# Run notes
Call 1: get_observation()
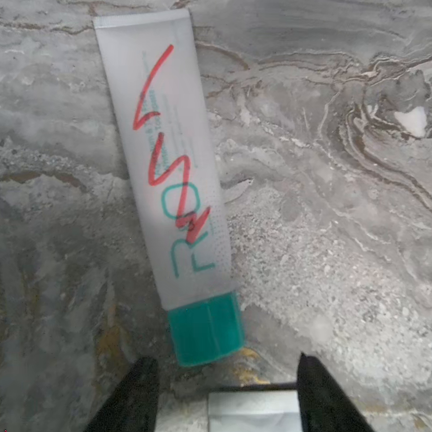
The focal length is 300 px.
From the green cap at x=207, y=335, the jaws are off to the right as seen in the photo.
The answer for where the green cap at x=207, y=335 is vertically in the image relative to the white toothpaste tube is down.
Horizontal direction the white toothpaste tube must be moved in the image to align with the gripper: right.
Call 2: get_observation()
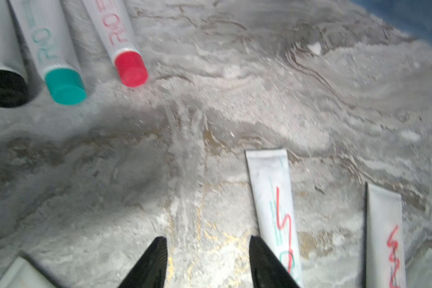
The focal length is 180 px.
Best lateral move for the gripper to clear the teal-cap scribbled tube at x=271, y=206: left.
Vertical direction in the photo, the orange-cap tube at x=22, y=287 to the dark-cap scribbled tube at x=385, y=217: up.
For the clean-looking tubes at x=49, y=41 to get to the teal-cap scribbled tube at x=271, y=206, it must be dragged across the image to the right.
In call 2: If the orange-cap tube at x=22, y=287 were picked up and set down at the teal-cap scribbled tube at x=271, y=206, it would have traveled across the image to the right.
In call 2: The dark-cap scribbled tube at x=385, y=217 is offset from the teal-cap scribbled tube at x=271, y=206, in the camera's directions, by 14.5 centimeters to the right, 2.0 centimeters down and 2.7 centimeters forward.
